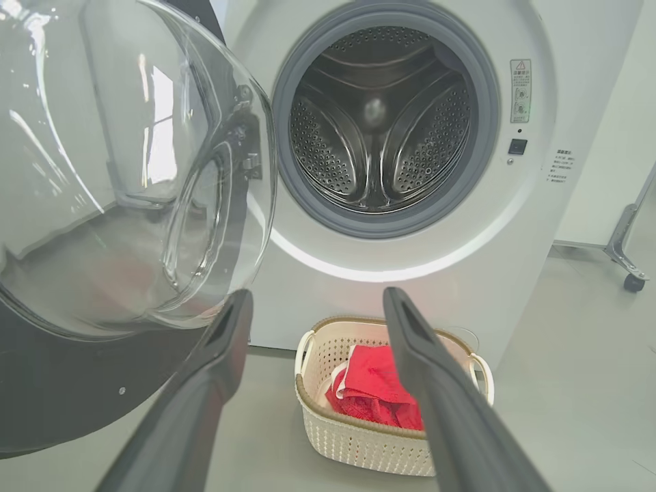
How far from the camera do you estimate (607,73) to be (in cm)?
41.2

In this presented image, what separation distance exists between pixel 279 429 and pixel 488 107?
555 mm

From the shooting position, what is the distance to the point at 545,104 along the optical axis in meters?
0.43

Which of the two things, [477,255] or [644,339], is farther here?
[644,339]

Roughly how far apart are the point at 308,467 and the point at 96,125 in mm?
507

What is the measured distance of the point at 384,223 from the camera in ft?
1.76

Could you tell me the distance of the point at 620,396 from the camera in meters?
0.68

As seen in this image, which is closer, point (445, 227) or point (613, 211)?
point (445, 227)

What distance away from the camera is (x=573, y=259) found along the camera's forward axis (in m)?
1.16

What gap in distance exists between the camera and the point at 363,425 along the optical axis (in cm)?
41.7

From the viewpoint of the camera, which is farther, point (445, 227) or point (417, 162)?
point (417, 162)

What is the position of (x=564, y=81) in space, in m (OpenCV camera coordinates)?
(0.291, -0.202, 0.419)

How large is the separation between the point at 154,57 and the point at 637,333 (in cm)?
116.0

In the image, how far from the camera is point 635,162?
3.286 feet

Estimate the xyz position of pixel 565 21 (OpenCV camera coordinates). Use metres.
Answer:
(0.280, -0.264, 0.399)

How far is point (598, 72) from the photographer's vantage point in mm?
412

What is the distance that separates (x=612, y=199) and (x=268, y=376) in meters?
1.18
